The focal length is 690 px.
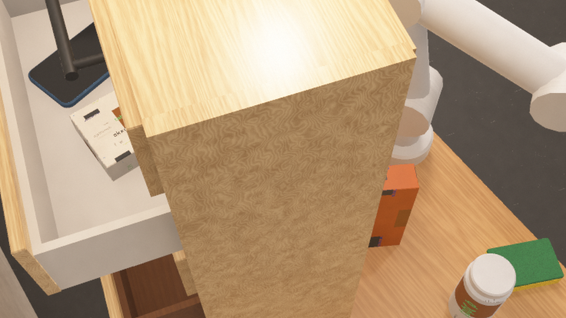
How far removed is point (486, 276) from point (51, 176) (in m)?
0.539

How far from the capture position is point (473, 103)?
2.052 metres

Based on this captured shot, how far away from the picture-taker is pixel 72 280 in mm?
622

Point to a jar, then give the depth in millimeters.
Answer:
(481, 290), 863 millimeters

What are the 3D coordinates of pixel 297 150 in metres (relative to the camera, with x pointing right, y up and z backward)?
(0.011, 0.007, -0.519)

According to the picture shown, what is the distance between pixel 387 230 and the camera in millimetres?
989

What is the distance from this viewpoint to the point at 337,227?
67.4 centimetres

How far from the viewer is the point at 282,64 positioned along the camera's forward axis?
467mm

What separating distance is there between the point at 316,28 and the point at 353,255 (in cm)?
34.1

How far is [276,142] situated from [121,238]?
0.179 m

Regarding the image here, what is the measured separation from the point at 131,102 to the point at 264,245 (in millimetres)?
228

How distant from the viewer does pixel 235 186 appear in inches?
20.91

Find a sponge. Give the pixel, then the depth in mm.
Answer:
(531, 263), 996 mm

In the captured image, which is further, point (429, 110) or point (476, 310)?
point (429, 110)

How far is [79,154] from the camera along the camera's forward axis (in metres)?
0.699

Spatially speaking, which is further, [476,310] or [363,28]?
[476,310]

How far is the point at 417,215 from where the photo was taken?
1.067 m

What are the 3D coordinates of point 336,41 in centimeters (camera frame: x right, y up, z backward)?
(3.7, 8.1, -47.7)

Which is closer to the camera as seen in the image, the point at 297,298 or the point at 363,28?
the point at 363,28
